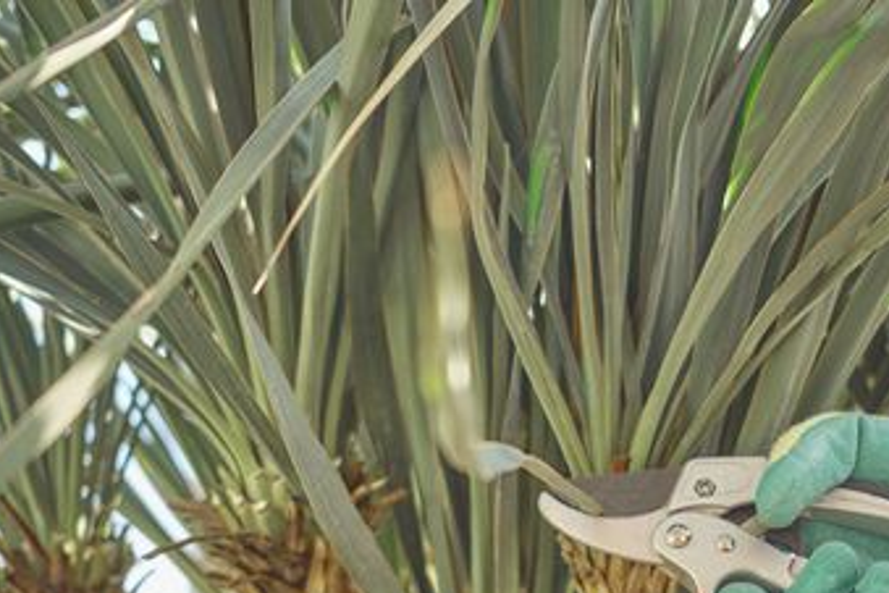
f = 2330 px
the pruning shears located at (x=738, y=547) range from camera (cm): 100.1
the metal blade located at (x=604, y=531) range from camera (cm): 99.7
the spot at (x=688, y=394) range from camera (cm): 105.3
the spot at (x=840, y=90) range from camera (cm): 95.5
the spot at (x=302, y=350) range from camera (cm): 107.5
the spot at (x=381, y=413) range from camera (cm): 113.7
